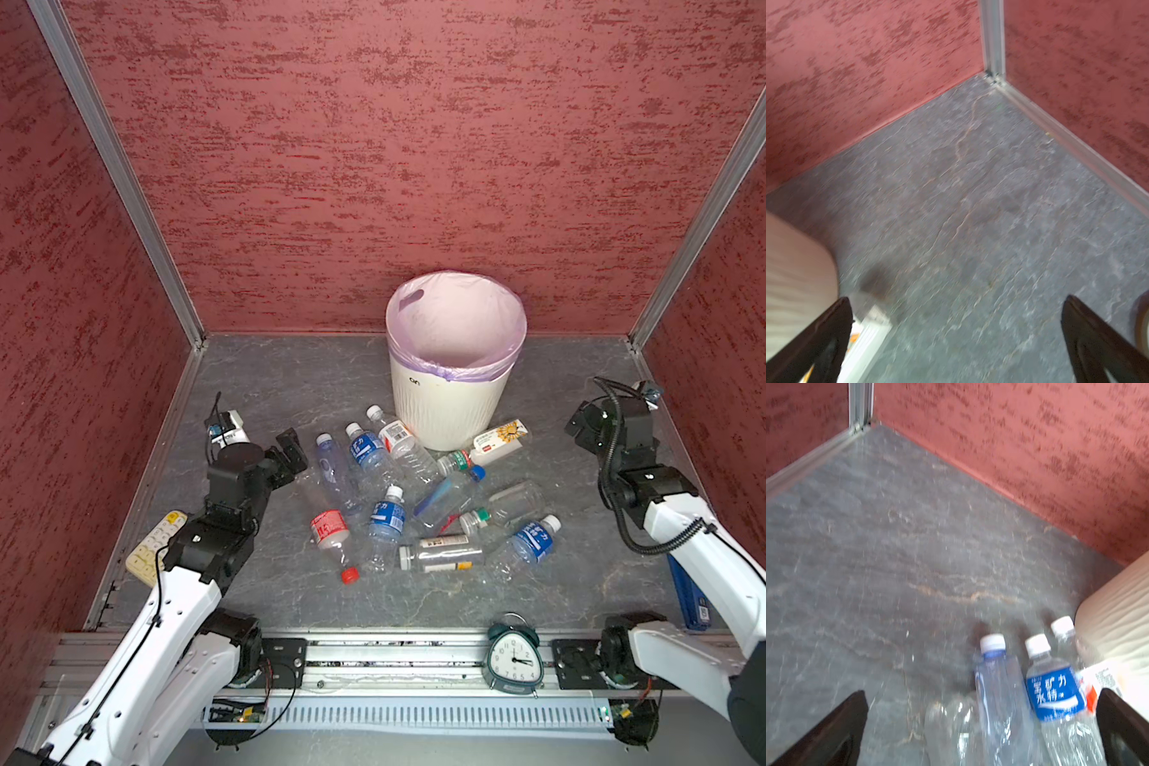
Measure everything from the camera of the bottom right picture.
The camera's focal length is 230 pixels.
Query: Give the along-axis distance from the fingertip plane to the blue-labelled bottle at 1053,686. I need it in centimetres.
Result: 12.5
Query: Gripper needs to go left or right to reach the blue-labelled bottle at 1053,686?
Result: right
